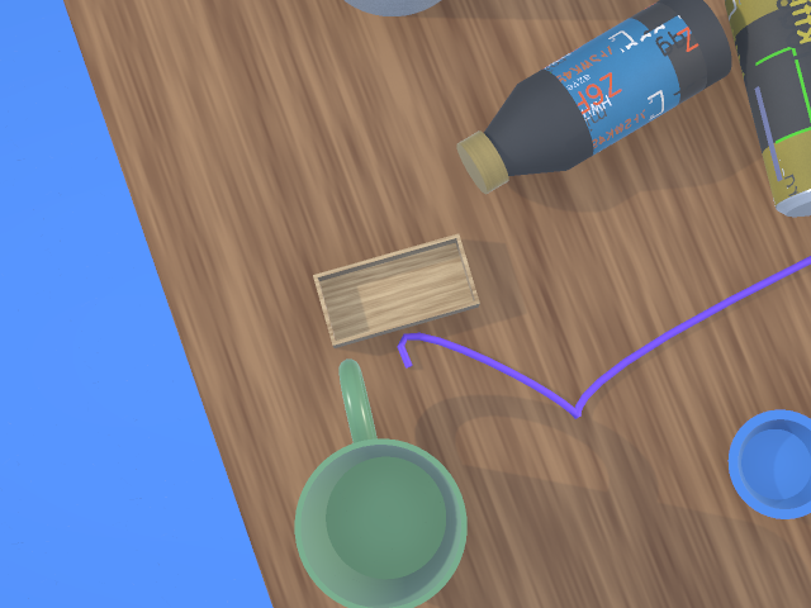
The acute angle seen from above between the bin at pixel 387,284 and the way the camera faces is 78°.
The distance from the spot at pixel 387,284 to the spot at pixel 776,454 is 219 millimeters.
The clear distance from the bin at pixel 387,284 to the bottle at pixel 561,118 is 24 millimeters.
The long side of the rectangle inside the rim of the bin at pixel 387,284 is 75 millimeters.
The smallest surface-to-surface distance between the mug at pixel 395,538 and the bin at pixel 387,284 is 24 millimeters.
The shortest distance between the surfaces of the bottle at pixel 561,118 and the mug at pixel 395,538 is 111 millimeters.
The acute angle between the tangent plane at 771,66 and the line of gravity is 34°.
